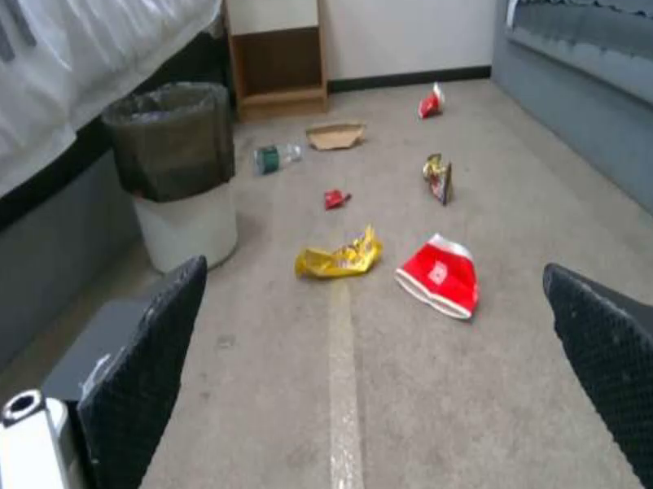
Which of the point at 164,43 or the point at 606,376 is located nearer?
the point at 606,376

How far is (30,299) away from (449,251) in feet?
2.478

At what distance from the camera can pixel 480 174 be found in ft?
3.619

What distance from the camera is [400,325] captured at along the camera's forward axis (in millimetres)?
662

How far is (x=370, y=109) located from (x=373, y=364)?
1253 mm

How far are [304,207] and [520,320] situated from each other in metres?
0.566

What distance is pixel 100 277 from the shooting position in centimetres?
84.9

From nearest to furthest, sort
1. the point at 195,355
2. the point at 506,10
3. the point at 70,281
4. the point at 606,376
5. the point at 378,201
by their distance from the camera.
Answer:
the point at 606,376 → the point at 195,355 → the point at 70,281 → the point at 378,201 → the point at 506,10

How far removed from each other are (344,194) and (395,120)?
1.921 ft

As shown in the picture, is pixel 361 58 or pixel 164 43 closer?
pixel 164 43

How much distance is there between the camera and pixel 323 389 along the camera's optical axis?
1.871 ft

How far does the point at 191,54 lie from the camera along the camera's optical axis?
4.549 feet

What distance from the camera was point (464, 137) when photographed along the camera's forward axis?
1348 mm

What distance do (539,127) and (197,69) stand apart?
1.217 m

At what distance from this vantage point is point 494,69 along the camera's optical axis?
74.17 inches

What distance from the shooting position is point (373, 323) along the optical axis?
67.1 cm

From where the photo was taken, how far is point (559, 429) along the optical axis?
0.483 metres

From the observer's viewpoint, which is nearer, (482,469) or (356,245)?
(482,469)

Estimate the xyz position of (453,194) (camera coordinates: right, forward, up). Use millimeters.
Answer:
(327, 1020, 94)

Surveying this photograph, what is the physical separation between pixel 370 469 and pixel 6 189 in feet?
1.980

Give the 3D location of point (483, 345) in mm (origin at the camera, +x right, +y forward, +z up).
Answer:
(242, 607, -117)

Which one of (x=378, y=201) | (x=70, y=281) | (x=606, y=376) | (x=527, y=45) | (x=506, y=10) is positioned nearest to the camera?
(x=606, y=376)

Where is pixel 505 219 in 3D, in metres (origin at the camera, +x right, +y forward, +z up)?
(0.409, 0.907, 0.042)
